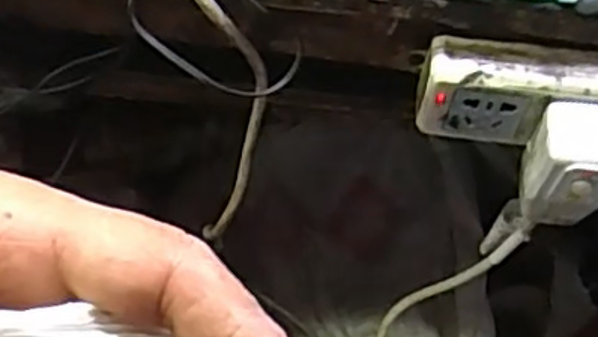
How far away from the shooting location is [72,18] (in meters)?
0.44

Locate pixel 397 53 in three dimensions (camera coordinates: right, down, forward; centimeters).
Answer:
(4.9, -5.7, 43.1)

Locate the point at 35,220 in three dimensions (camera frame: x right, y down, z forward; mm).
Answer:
(-61, 12, 195)

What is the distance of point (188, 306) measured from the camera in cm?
19.0

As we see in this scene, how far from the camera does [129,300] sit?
0.634ft

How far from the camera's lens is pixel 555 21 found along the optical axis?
0.39m

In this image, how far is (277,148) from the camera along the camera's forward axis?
87.8 cm

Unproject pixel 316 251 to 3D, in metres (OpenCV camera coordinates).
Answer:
(0.017, 0.084, 0.871)

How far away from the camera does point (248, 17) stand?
1.352 feet

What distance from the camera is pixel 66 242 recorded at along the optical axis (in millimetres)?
193

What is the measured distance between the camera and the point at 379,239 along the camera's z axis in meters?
0.87

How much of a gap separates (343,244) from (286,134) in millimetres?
126

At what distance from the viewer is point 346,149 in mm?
878
